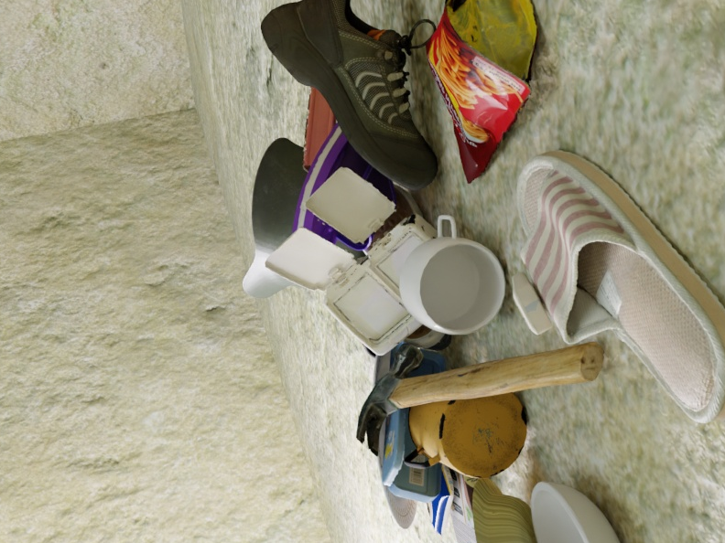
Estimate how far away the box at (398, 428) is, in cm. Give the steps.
Opposite edges: (420, 348), (417, 501)
True size parallel to the image plane ≈ 17.8 cm
Apparent size = √((420 - 417)² + (501 - 348)²) = 153 px
Focal length ≈ 840 px
Depth = focal length · true size / apparent size = 840 · 17.8 / 153 = 97.7 cm
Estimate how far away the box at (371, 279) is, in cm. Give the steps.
Opposite edges: (299, 228), (428, 330)
True size parallel to the image plane ≈ 17.0 cm
Apparent size = √((428 - 299)² + (330 - 228)²) = 164 px
Depth = focal length · true size / apparent size = 840 · 17.0 / 164 = 87.1 cm
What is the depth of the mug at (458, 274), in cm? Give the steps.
Opposite edges: (412, 250), (492, 320)
True size parallel to the image plane ≈ 10.3 cm
Apparent size = √((492 - 412)² + (320 - 250)²) = 106 px
Depth = focal length · true size / apparent size = 840 · 10.3 / 106 = 81.6 cm
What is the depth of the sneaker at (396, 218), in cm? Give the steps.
Opposite edges: (396, 187), (435, 349)
True size parallel to the image plane ≈ 20.0 cm
Apparent size = √((435 - 396)² + (349 - 187)²) = 167 px
Depth = focal length · true size / apparent size = 840 · 20.0 / 167 = 100.6 cm
